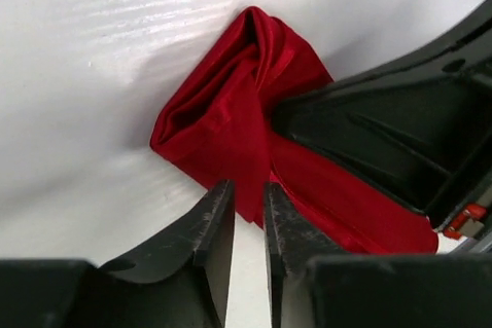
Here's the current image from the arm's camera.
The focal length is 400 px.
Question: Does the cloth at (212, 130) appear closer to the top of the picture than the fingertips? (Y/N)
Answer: Y

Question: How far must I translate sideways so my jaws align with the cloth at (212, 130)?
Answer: 1.5 cm to the left

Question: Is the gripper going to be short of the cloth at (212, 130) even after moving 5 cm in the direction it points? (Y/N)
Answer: N

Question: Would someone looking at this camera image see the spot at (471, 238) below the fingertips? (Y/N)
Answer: Y

